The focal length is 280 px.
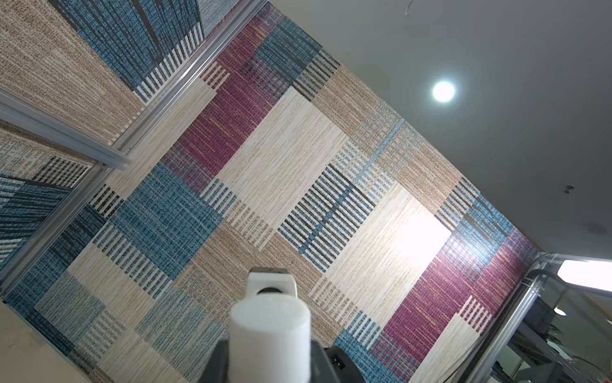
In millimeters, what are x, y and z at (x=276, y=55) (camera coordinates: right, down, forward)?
(-84, -336, 739)

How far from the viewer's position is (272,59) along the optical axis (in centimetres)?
73.6

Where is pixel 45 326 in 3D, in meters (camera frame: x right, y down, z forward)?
(-0.621, 0.302, 0.576)

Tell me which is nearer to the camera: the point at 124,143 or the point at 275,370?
the point at 275,370

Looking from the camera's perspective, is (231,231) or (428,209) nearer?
(231,231)

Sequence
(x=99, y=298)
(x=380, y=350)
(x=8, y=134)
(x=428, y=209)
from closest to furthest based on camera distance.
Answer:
(x=8, y=134) → (x=99, y=298) → (x=380, y=350) → (x=428, y=209)

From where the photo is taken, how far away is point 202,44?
675 millimetres

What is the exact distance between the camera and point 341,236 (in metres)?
0.728

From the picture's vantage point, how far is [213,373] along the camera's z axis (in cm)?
7.4

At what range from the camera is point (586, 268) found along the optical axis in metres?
0.718

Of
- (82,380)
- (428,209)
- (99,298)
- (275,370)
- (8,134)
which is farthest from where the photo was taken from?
(428,209)

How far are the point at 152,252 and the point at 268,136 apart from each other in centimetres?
40.0

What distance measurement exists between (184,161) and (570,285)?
0.968m

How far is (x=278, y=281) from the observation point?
172 millimetres

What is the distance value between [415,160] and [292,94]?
364 millimetres

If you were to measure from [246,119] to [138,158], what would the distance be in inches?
11.34

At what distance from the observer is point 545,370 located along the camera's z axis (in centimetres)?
67.2

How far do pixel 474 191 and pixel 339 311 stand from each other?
0.469 m

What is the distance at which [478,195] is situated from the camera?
2.658 feet

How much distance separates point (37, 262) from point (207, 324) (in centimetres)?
43.2

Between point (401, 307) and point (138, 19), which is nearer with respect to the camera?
point (138, 19)

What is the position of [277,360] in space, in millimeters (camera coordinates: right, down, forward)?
(-8, 39, 68)

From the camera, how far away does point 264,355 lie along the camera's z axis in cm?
6.8
